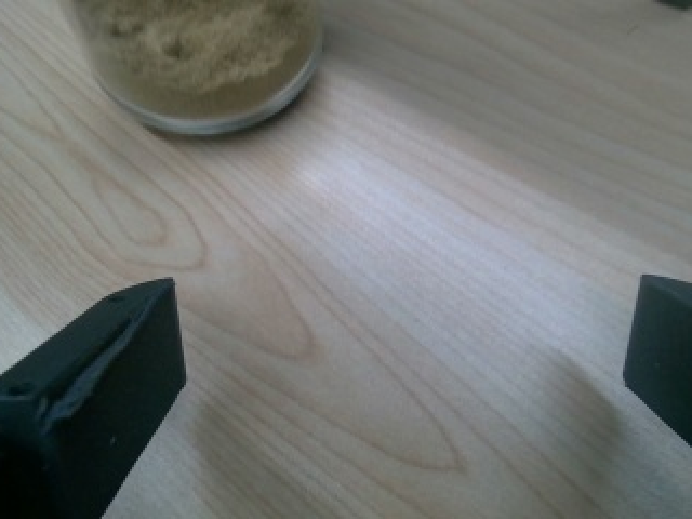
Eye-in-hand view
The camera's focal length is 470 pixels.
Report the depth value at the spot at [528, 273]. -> The range from the camera to the spot at [528, 273] is 11.8cm.
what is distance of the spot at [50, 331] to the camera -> The image puts the spot at [50, 331] at a depth of 11.4cm.
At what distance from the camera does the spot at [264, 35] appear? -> The spot at [264, 35] appears at a camera distance of 12.3cm.
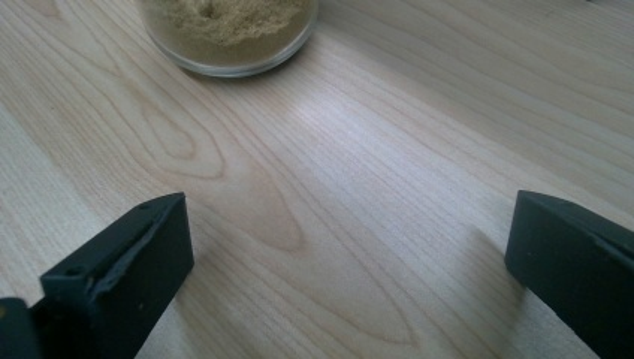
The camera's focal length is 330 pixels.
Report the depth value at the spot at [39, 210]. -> The range from the camera to the spot at [39, 210] is 10.4cm.
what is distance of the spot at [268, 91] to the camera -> The image puts the spot at [268, 91] at a depth of 12.8cm.
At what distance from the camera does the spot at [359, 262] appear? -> The spot at [359, 262] appears at a camera distance of 9.8cm.
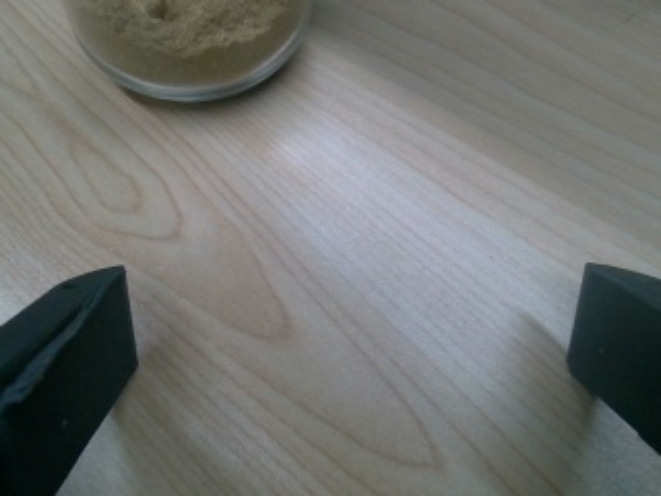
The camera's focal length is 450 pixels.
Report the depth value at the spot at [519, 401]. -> The range from the camera to the spot at [519, 401] is 9.7cm.
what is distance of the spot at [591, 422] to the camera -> The image puts the spot at [591, 422] at a depth of 9.6cm.
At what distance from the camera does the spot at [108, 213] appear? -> The spot at [108, 213] appears at a camera distance of 11.2cm.
